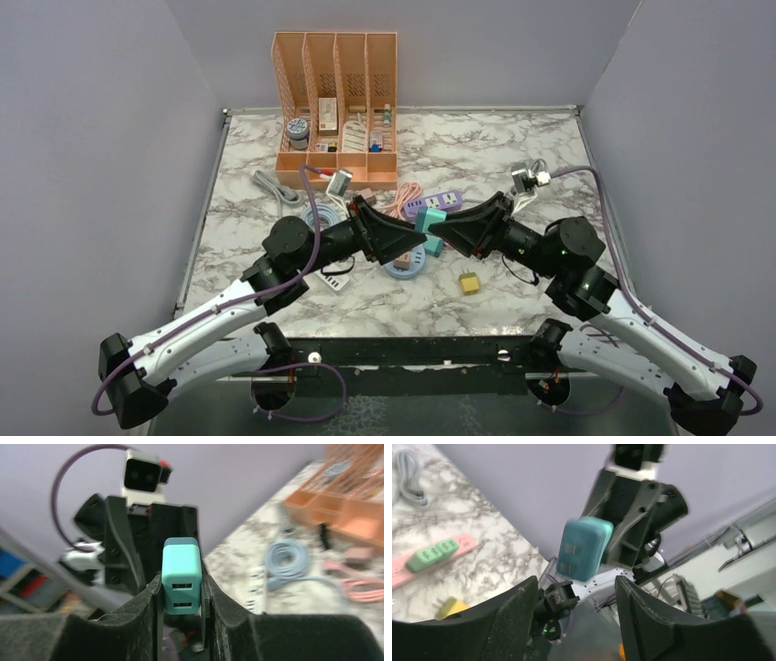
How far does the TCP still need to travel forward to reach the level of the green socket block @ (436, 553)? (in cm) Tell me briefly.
Estimated 15.7 cm.
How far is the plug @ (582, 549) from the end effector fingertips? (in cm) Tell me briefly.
Around 3.1 cm, I'd say.
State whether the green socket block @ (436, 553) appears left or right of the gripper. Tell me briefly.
From what I can see, left.
